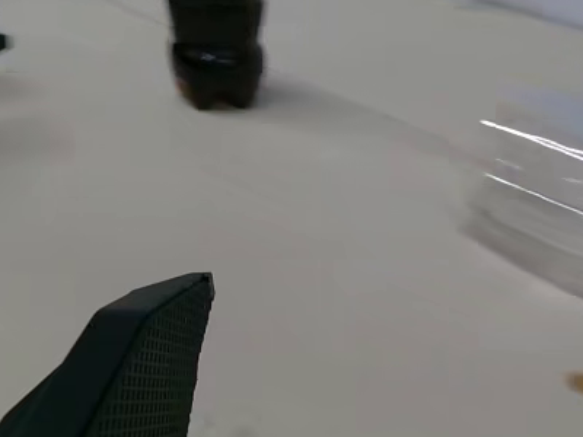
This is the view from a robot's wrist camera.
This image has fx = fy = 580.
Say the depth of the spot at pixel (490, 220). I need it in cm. 27.9 centimeters
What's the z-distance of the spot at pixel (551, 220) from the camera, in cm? 25.1 centimeters
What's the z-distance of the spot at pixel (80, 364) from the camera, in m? 0.068 meters
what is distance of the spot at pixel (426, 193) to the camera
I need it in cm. 30.6 centimeters
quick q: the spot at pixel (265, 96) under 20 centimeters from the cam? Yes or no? No
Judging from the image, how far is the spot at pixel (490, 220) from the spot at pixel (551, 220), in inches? 1.3 inches
